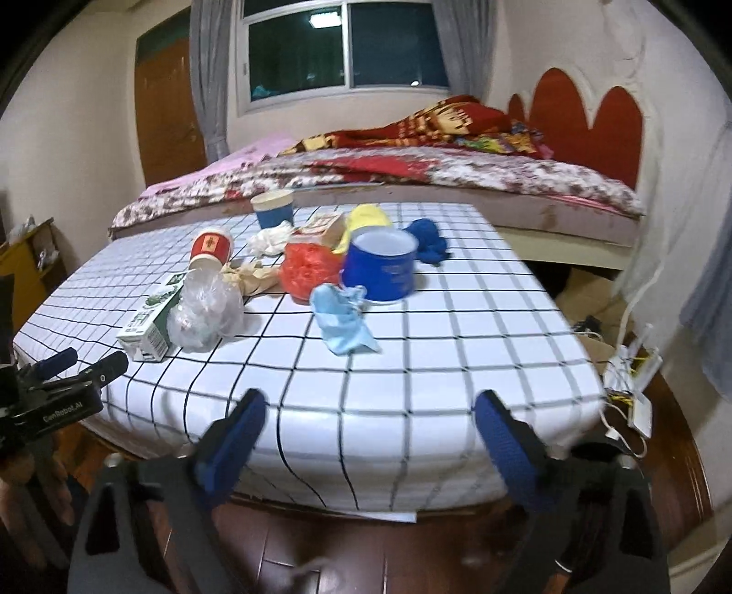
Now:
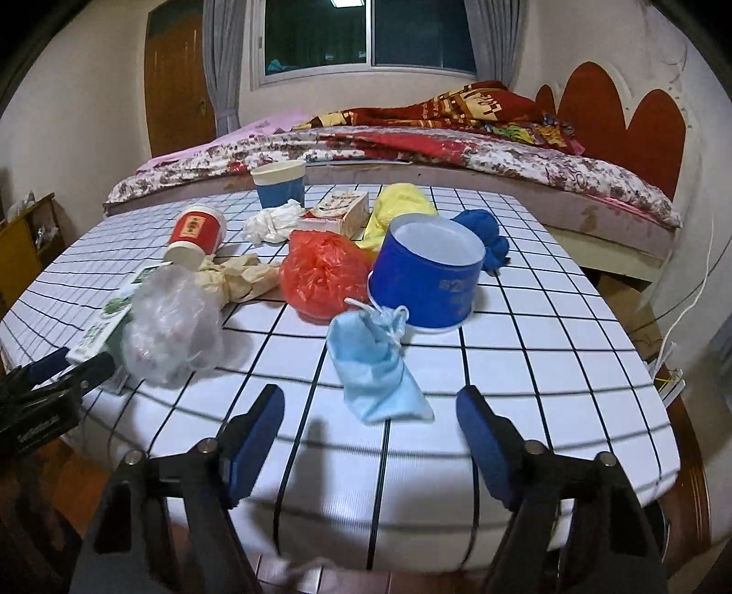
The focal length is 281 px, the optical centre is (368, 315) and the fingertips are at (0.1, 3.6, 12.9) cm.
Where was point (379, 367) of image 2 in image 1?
[342, 316]
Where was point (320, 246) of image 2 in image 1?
[306, 252]
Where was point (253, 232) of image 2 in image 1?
[255, 247]
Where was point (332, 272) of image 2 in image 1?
[314, 268]
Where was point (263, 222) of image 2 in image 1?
[263, 239]
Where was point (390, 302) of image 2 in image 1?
[354, 286]
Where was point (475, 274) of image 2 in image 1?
[409, 261]
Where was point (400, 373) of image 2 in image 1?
[358, 323]
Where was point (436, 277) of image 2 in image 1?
[379, 264]
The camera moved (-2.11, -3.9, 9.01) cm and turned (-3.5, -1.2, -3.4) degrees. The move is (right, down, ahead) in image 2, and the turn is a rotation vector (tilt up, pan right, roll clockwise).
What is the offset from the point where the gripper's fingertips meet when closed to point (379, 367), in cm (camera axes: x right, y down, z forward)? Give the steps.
Match in image 1: (342, 316)
Lens distortion: small
Corrected for the turn = (342, 316) rotated by (3.5, 1.2, 3.4) degrees = (348, 297)
Shift in y = 297 - 367 = -70 px
Pixels from centre = 297 - 315 = -18 px
Depth = (focal length · move down - pixels from centre · move ahead) / shift = (281 · (-3.9) - (-18) · 9.01) / (-70) = (-1095.9 - (-162.18)) / (-70) = -933.72 / (-70) = 13.3 cm
Right of the camera = (x - centre x) · depth / focal length = (379 - 368) · 13.3 / 281 = 0.5 cm
Down from the camera = (y - centre y) · depth / focal length = (367 - 315) · 13.3 / 281 = 2.5 cm
Offset = (right, down, depth) - fingertips = (0.5, 2.5, 13.3) - (0.1, 3.6, 12.9) = (0.4, -1.1, 0.4) cm
Between the fingers? maybe
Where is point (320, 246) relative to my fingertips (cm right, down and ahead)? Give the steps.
Match in image 1: (306, 252)
Lens distortion: too large to triangulate
Depth ≈ 19.9 cm
Right of the camera ≈ -3.5 cm
Down from the camera ≈ -5.0 cm
Offset = (right, down, depth) - fingertips = (-3.5, -5.0, 19.9) - (0.1, 3.6, 12.9) = (-3.6, -8.6, 7.0) cm
Between the fingers? no
